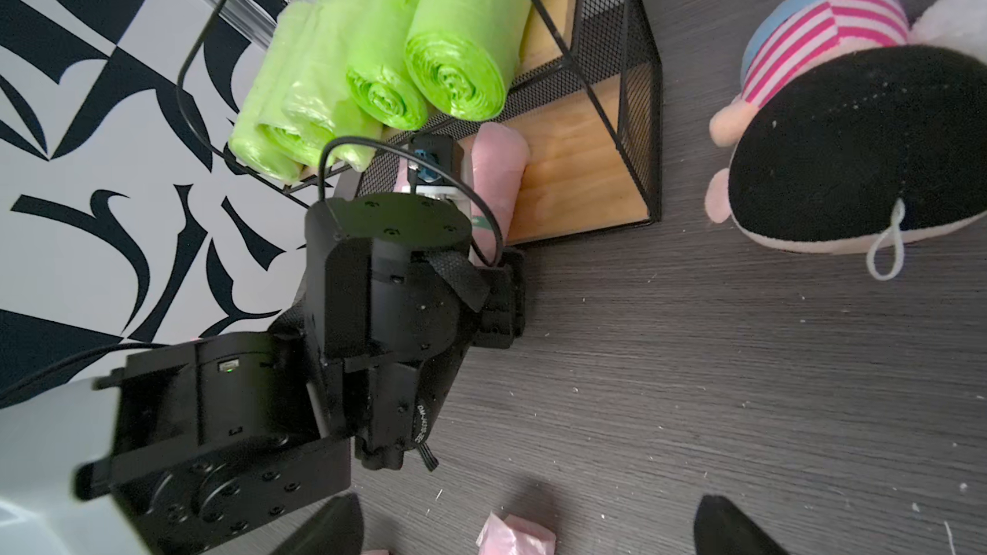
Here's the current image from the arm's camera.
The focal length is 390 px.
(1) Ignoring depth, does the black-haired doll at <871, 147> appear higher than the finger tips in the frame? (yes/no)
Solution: yes
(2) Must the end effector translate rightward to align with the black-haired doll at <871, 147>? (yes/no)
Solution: yes
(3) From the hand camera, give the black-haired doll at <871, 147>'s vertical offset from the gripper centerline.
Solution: 0.065 m up
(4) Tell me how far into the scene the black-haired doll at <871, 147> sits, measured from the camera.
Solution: about 0.170 m
